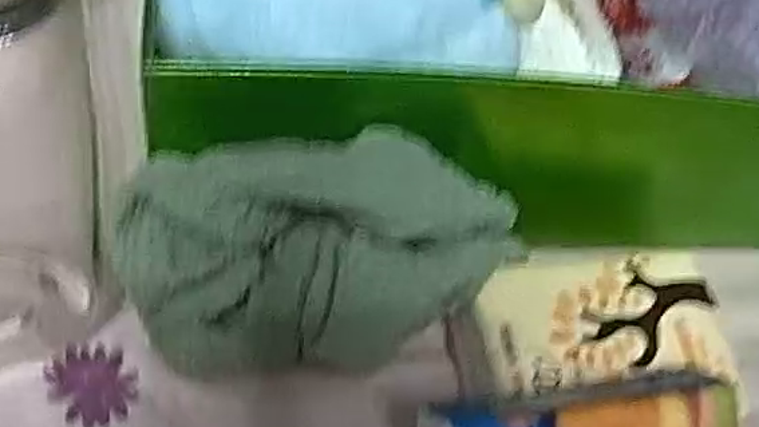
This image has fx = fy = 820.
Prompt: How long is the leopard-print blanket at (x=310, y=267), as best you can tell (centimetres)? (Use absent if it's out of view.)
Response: absent

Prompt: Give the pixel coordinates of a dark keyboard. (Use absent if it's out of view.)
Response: absent

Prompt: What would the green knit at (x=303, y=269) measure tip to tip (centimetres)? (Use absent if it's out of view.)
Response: Approximately 10 cm.

